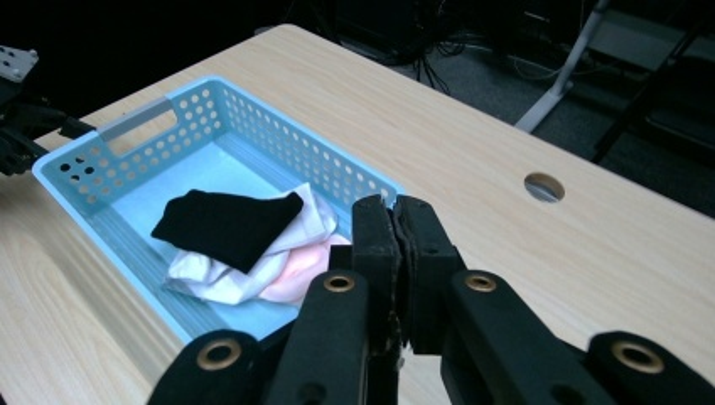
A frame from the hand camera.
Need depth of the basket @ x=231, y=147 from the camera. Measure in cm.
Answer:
47.5
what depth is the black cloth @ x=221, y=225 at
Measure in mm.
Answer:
358
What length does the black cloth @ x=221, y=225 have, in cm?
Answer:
12.7
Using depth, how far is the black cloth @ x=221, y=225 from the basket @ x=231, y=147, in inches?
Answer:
6.0
